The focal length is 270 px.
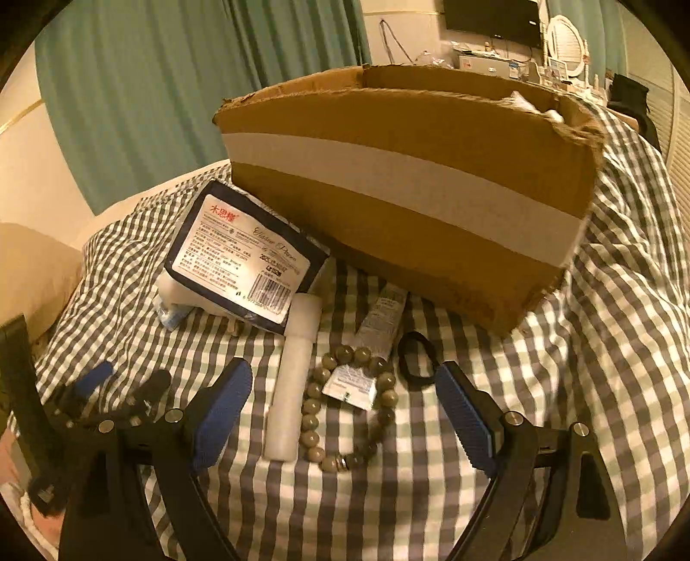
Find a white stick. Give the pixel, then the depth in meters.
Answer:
(293,379), 0.176 meters

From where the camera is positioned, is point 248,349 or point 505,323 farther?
point 248,349

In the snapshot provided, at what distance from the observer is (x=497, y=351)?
168 millimetres

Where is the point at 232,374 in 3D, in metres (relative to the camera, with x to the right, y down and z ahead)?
(-0.044, 0.033, 0.095)

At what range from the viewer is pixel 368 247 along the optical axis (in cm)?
17.9

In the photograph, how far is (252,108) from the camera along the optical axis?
0.479ft

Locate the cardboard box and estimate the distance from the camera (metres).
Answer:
[410,207], 0.134 metres

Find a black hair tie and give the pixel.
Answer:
[416, 358]

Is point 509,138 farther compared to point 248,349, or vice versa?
point 248,349

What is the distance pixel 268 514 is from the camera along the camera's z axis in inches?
4.87

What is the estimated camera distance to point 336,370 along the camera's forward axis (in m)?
0.17

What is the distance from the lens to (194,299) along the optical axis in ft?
0.71

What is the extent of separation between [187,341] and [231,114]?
213mm

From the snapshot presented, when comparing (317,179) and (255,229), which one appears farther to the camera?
(255,229)

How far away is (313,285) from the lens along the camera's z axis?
20.7cm

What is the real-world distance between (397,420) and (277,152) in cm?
19.7

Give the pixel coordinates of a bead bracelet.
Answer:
(318, 405)

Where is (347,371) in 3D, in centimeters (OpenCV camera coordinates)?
(0.2, 5.4, 17.3)

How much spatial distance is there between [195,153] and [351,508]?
5.151 ft

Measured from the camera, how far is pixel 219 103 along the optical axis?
4.118ft

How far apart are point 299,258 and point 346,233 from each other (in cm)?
4.2

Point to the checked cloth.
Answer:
(603, 327)

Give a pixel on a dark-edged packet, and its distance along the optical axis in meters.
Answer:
(241,254), 0.200 meters
